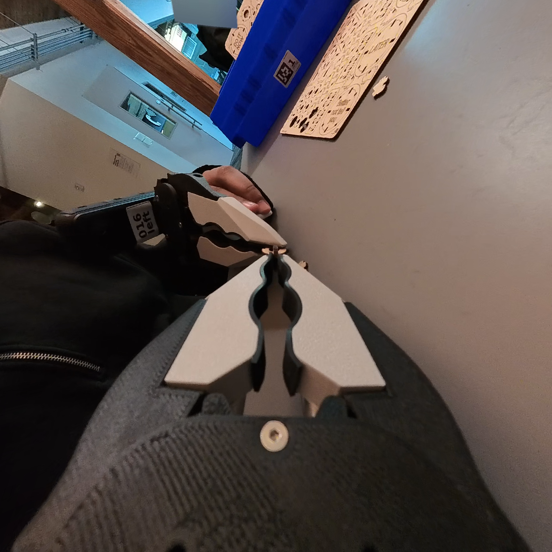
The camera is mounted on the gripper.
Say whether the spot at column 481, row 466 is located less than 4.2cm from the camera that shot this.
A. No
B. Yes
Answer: A.
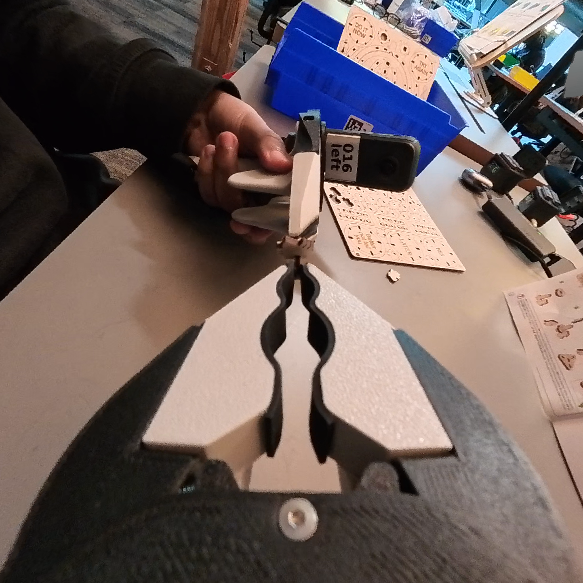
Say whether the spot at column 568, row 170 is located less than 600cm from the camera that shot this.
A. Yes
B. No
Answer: A.
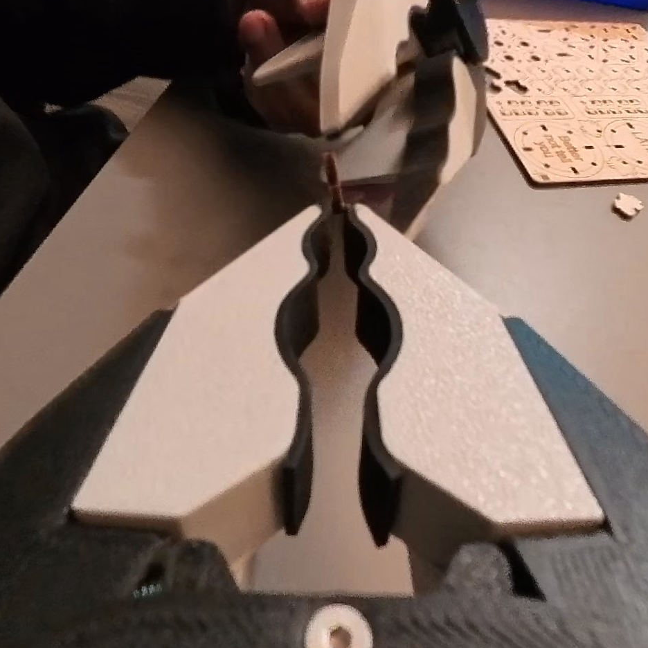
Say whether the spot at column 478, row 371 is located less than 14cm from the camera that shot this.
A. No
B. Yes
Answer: B.
